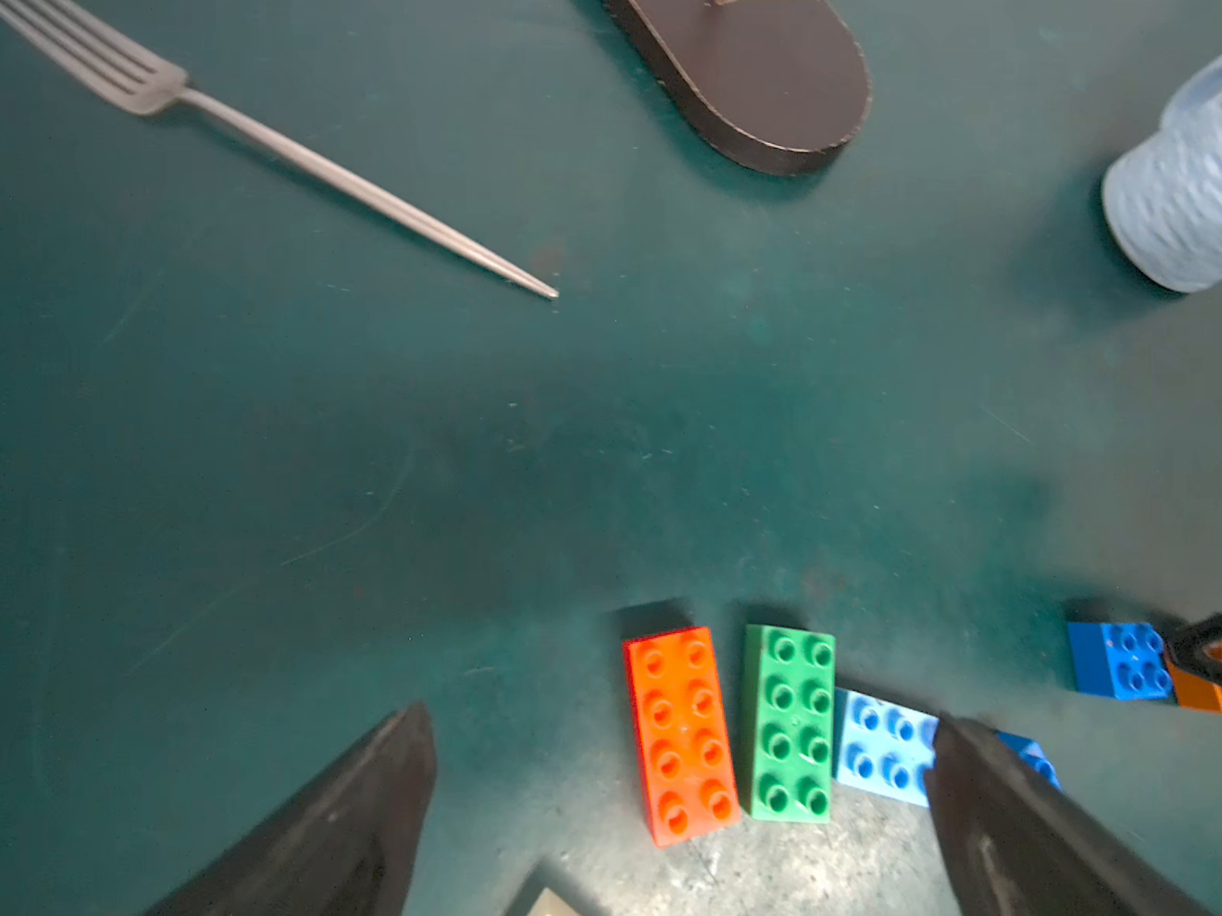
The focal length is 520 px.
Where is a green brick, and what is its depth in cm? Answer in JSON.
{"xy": [791, 657], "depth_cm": 20.2}
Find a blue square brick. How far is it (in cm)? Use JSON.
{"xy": [885, 734], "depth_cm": 20.8}
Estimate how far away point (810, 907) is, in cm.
20.2
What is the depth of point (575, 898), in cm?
18.3
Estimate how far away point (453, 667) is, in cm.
19.1
